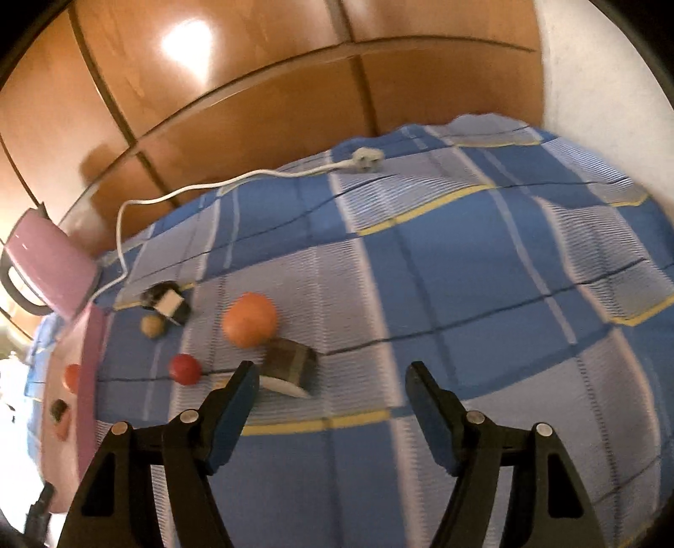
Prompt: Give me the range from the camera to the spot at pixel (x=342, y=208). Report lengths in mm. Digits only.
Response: 240

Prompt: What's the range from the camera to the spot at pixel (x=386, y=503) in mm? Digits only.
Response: 101

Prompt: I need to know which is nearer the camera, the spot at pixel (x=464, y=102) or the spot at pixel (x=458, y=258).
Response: spot at pixel (x=458, y=258)

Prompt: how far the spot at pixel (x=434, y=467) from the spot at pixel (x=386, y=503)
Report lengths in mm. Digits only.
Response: 32

